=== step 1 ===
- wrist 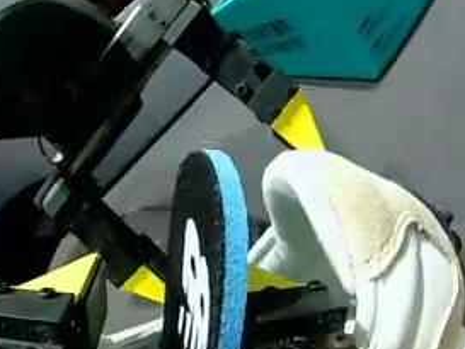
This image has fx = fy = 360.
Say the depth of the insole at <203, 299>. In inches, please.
around 3.4 inches
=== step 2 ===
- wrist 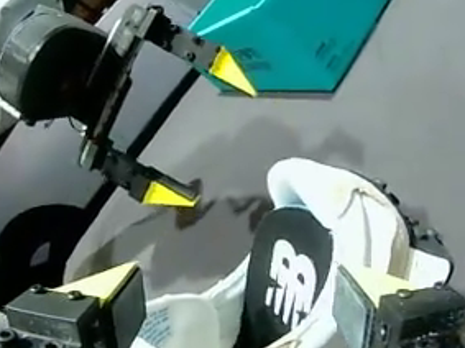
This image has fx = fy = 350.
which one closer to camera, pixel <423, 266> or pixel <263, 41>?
pixel <423, 266>
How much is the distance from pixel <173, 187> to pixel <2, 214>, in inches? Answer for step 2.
around 103.5 inches
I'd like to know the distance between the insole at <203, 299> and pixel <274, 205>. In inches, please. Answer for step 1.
around 1.9 inches
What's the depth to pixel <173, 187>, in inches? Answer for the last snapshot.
around 10.2 inches
